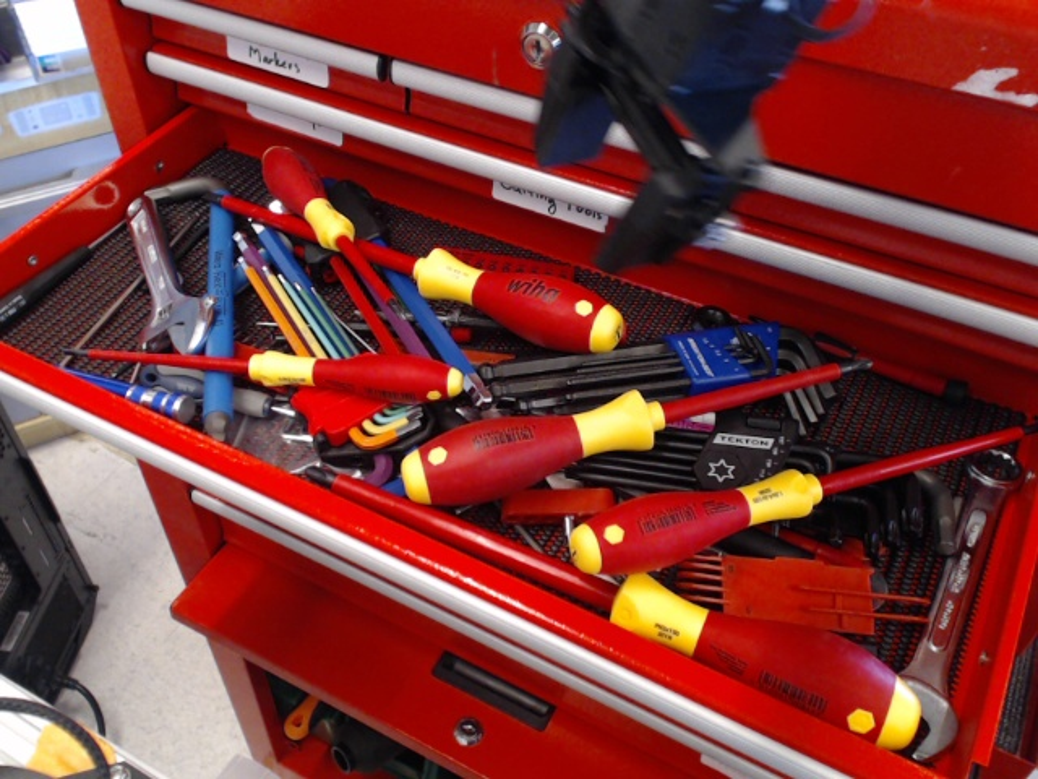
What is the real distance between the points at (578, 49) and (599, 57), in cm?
0.8
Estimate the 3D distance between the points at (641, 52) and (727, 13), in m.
0.03
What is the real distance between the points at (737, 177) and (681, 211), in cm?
2.4
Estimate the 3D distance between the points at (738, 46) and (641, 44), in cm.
2.9
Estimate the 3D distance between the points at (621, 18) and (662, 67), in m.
0.03
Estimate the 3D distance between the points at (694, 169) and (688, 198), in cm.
0.9
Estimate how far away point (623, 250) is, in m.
0.32
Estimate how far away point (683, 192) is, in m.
0.29
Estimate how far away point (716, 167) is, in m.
0.28
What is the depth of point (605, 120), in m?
0.35
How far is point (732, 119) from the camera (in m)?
0.29
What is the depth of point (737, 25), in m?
0.27
